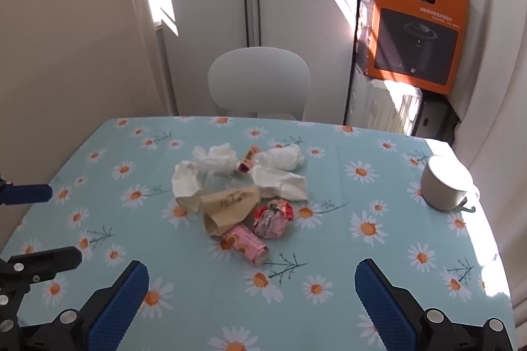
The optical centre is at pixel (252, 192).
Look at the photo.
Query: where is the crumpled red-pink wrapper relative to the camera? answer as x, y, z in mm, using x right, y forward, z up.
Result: (34, 344, -39)
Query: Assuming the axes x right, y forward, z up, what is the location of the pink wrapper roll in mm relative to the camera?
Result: (-2, 330, -70)
